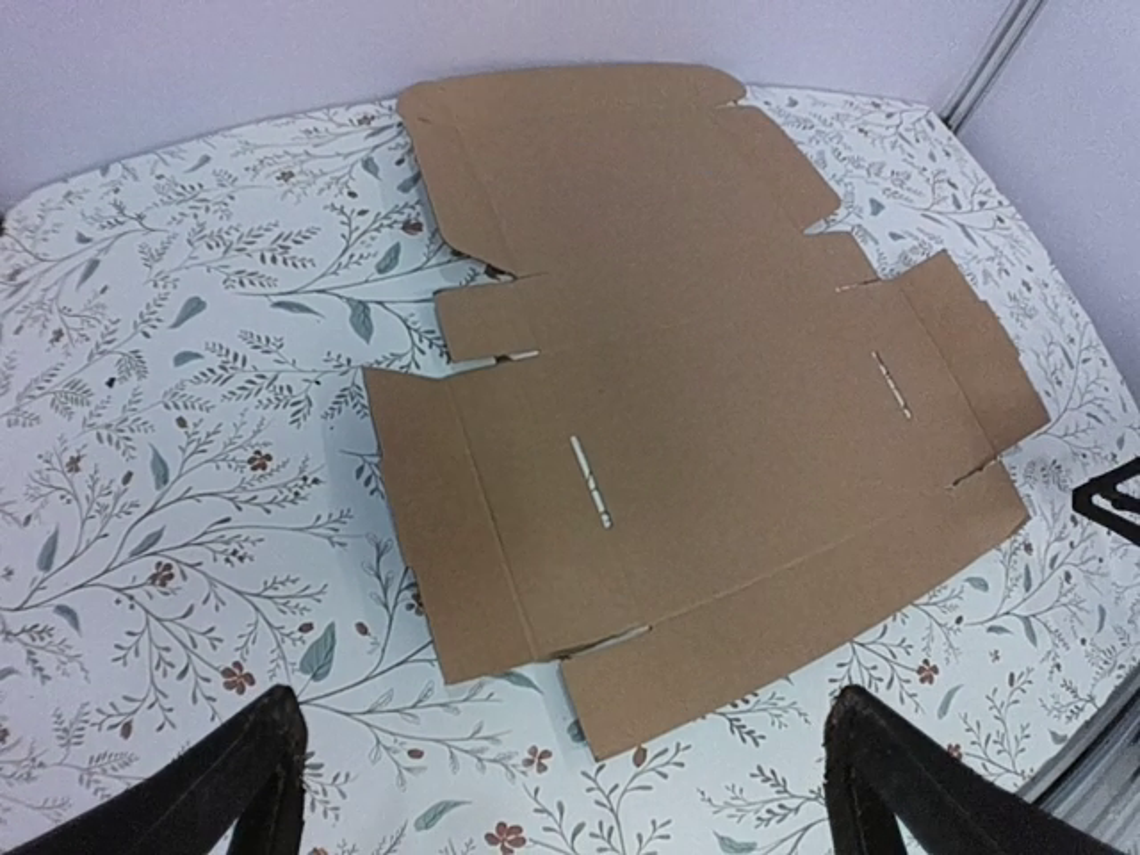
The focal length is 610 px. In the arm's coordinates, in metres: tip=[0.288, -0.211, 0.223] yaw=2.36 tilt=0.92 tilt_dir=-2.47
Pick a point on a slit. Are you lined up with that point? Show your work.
Slit: pixel (583, 464)
Where the gripper would land if it went straight down: (496, 714)
Offset right in the image ≈ 0.045 m
Offset up in the image ≈ 0.145 m
Image right, in the arm's axes = (cos(yaw), sin(yaw)) = (cos(2.36), sin(2.36)) = (-0.710, 0.704)
Image up, in the arm's axes = (-sin(yaw), cos(yaw)) = (-0.704, -0.710)
Move = offset right * image right + offset up * image up = 0.045 * (-0.710, 0.704) + 0.145 * (-0.704, -0.710) = (-0.134, -0.071) m
New position = tip + move = (0.288, -0.211) + (-0.134, -0.071) = (0.154, -0.282) m
Length of the move = sqrt((-0.134)^2 + (-0.071)^2) = 0.152 m
Lined up (within 0.02 m)? 0.152 >= 0.02, so no
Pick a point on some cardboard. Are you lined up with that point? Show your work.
Cardboard: pixel (789, 419)
Where the gripper would land if it went straight down: (496, 714)
Offset right in the image ≈ 0.188 m
Offset up in the image ≈ 0.185 m
Image right, in the arm's axes = (cos(yaw), sin(yaw)) = (cos(2.36), sin(2.36)) = (-0.710, 0.704)
Image up, in the arm's axes = (-sin(yaw), cos(yaw)) = (-0.704, -0.710)
Move = offset right * image right + offset up * image up = 0.188 * (-0.710, 0.704) + 0.185 * (-0.704, -0.710) = (-0.264, 0.001) m
New position = tip + move = (0.288, -0.211) + (-0.264, 0.001) = (0.024, -0.210) m
Length of the move = sqrt((-0.264)^2 + 0.001^2) = 0.264 m
Lined up (within 0.02 m)? 0.264 >= 0.02, so no
